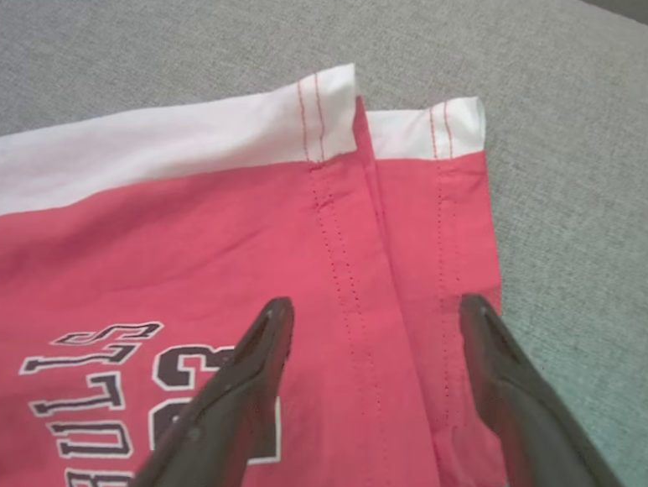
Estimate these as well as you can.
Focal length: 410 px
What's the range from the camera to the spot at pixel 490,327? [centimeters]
That's 8.5cm.

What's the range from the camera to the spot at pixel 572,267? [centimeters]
That's 12.1cm.

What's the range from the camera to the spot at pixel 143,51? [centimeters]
That's 18.2cm.

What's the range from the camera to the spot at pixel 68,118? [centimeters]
That's 17.6cm.

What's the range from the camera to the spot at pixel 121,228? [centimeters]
That's 14.3cm.

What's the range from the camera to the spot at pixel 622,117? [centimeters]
That's 13.9cm.

